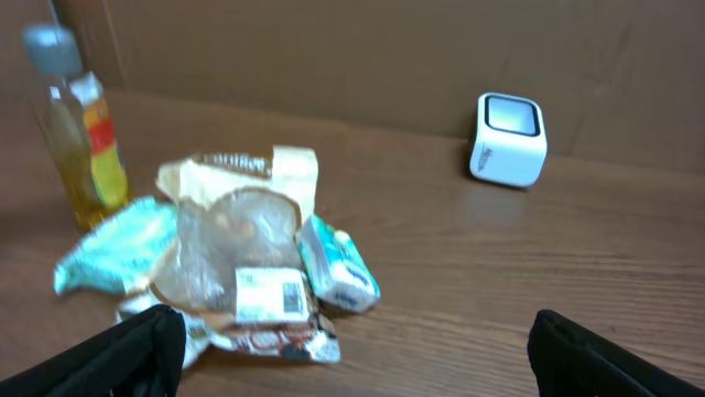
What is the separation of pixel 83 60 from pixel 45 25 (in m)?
0.065

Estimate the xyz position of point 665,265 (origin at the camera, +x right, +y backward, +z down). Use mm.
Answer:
(334, -378, 70)

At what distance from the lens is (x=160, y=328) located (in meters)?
0.087

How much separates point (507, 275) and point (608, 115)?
0.392m

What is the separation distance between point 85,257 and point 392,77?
470mm

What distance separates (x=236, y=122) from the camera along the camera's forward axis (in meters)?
0.556

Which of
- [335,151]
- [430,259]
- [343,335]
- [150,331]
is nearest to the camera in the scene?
[150,331]

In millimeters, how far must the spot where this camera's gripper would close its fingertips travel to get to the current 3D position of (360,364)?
174

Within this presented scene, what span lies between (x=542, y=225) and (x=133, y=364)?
431mm

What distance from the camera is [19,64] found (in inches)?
21.95

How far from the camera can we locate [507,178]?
0.468 meters

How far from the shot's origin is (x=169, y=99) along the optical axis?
1.991 ft

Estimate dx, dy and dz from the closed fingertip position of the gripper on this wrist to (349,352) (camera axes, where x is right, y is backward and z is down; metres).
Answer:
(-0.002, -0.160, 0.076)

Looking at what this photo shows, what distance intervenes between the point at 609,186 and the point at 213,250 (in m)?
0.542

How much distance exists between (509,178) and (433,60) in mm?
219

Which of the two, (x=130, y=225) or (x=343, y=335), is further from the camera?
(x=130, y=225)

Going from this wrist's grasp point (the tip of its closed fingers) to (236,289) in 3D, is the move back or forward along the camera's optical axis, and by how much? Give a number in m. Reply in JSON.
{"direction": "forward", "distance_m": 0.145}

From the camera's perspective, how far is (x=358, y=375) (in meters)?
0.242

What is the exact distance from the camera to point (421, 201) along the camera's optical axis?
0.429 m

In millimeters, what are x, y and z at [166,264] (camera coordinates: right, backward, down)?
(-126, -240, 44)

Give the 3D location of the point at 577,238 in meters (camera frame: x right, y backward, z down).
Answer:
(0.252, -0.400, 0.044)

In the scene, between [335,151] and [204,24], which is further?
[204,24]

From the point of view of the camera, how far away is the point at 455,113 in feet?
1.930

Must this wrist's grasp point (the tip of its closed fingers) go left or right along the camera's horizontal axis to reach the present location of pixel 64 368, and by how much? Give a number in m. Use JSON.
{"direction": "left", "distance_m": 0.049}

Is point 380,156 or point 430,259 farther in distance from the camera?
point 380,156

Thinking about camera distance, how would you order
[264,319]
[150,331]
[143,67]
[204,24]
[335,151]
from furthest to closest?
[143,67] → [204,24] → [335,151] → [264,319] → [150,331]

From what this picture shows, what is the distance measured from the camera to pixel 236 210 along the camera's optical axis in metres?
0.301
